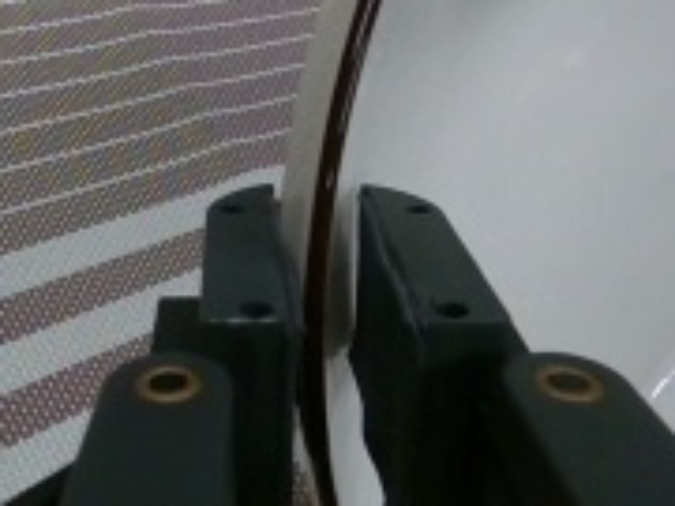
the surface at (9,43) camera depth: 24 cm.
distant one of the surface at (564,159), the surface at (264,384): The surface at (564,159).
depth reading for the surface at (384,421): 9 cm.
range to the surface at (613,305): 19 cm.
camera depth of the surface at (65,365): 19 cm.
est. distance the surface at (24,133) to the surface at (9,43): 4 cm.
